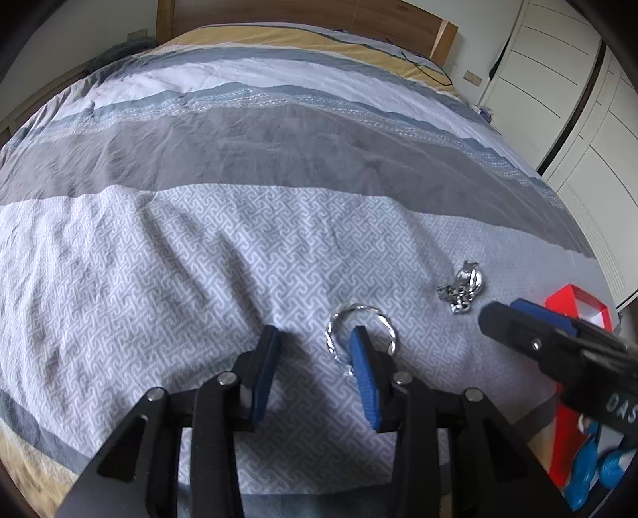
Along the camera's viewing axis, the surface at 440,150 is 281 millimetres out.
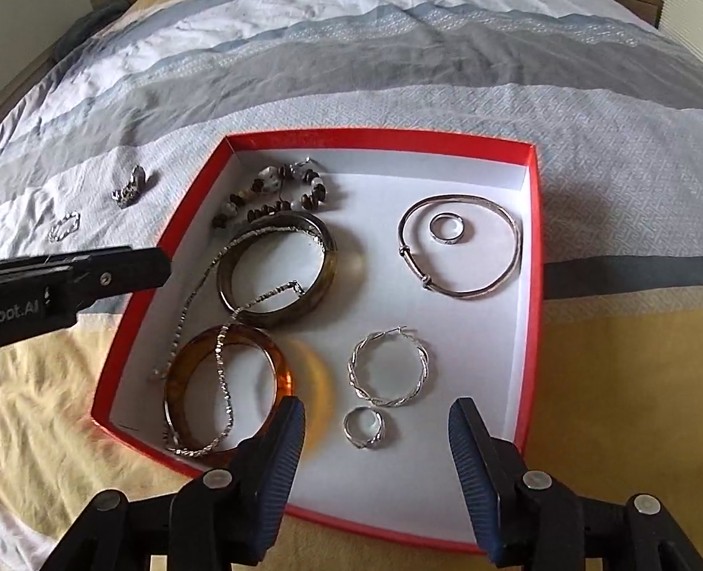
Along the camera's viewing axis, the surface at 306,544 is 138 millimetres out.
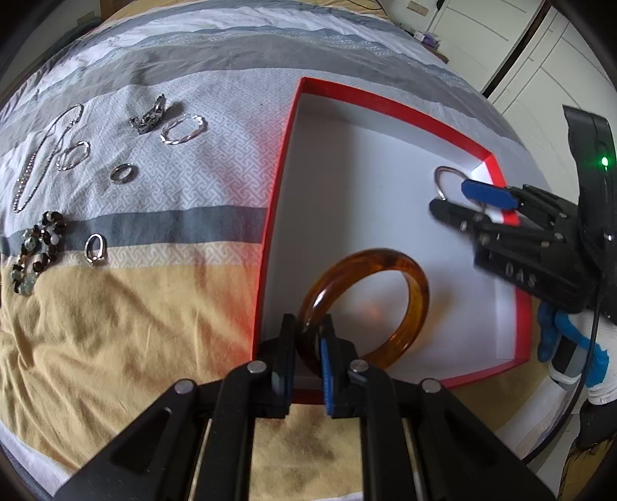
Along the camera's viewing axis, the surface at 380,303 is 137 millimetres out.
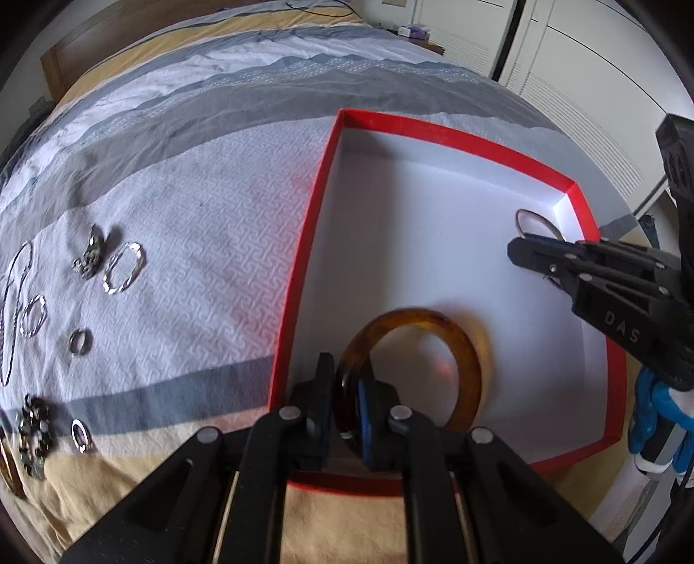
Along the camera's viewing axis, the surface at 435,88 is 272 millimetres out.
